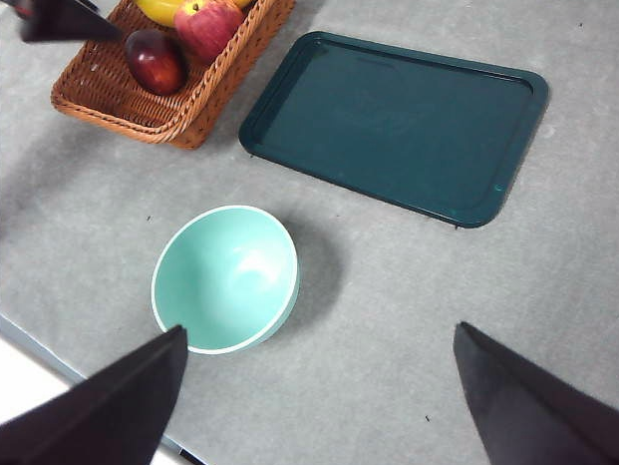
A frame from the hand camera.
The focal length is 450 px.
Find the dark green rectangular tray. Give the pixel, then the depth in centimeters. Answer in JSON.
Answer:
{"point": [397, 122], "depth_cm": 42.5}
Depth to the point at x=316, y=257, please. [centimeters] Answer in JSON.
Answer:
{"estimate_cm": 39.6}
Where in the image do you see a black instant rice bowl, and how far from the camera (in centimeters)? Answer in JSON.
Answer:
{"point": null, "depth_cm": null}
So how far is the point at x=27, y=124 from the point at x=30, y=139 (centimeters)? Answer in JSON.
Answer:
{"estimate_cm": 2.9}
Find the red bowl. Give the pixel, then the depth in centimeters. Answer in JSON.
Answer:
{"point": null, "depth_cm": null}
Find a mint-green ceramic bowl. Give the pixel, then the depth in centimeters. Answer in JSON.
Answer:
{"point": [225, 279], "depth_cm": 40.1}
